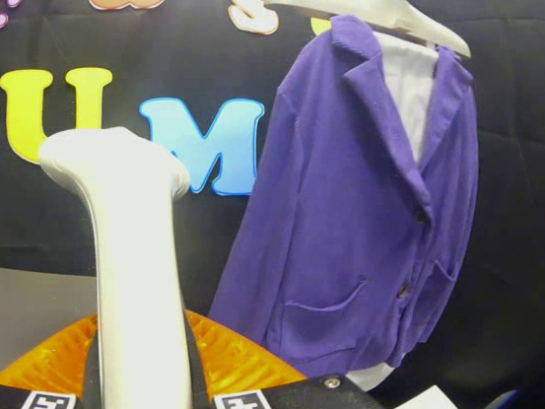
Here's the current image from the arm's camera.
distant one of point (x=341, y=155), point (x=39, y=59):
point (x=39, y=59)
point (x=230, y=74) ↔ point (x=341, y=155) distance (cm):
64
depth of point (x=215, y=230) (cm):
97
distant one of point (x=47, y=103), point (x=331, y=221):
point (x=47, y=103)
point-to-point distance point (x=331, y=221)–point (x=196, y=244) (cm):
65
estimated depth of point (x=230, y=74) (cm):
85
